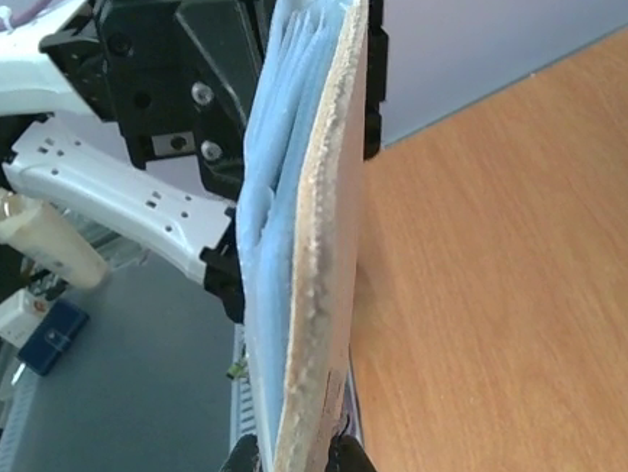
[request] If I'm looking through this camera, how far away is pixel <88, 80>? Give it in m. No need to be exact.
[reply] 0.32m
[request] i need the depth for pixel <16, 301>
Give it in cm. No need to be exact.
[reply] 83cm
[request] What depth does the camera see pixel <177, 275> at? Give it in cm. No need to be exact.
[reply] 77cm
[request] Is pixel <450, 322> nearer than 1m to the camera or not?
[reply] yes
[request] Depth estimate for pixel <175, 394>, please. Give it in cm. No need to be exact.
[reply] 62cm
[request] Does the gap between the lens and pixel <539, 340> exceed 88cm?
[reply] no
